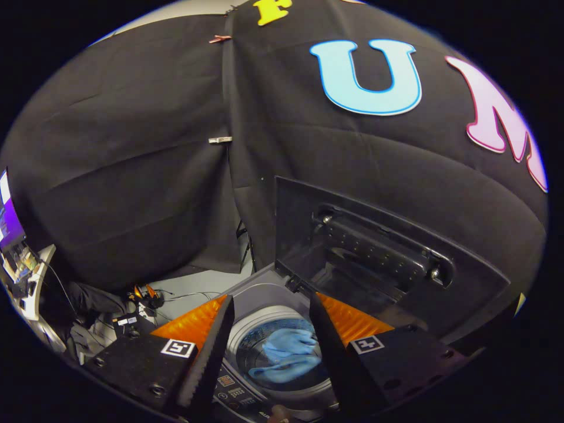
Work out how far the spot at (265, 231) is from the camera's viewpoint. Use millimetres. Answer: Close to 996 millimetres.
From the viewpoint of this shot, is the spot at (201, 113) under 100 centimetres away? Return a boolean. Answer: true
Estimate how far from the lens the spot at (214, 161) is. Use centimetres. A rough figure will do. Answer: Estimated at 86 centimetres.
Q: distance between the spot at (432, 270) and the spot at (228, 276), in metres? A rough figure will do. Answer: They're about 1.13 metres apart.
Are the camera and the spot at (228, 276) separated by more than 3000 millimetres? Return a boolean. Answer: false
